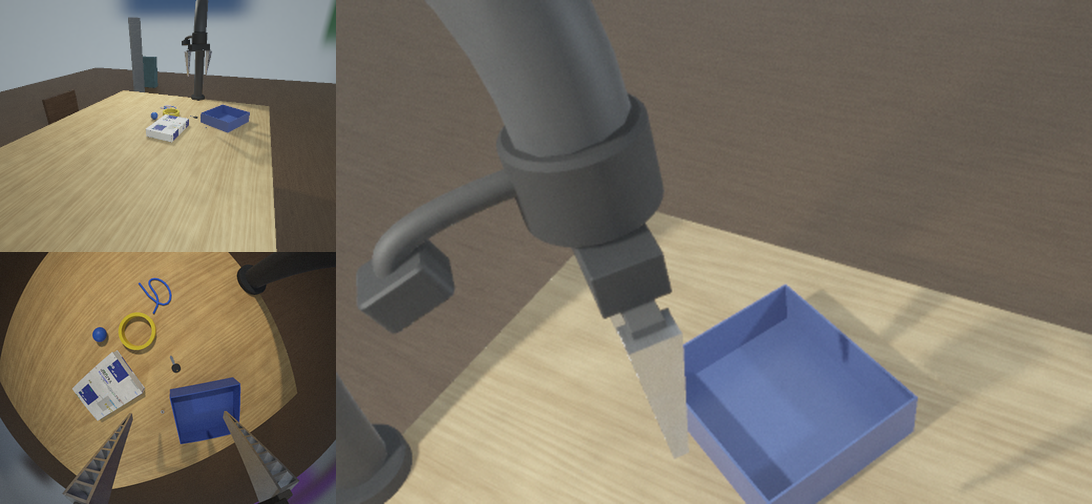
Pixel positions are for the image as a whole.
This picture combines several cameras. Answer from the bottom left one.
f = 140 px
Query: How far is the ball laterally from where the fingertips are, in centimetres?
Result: left by 18.4 cm
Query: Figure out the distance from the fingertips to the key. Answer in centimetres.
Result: 22.3 cm
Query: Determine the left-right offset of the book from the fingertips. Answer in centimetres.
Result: left by 17.5 cm
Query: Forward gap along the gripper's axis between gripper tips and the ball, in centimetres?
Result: 19.3 cm
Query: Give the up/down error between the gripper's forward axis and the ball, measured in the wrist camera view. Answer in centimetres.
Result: up by 9.5 cm
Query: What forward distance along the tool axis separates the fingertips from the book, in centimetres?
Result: 19.7 cm
